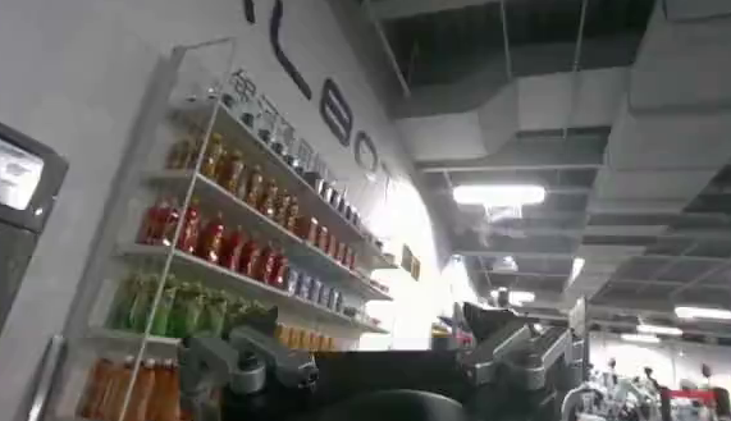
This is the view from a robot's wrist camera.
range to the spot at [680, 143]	4.0 meters
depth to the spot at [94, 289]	1.5 meters
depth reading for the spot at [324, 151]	3.3 meters
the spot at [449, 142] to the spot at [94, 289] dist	4.2 meters
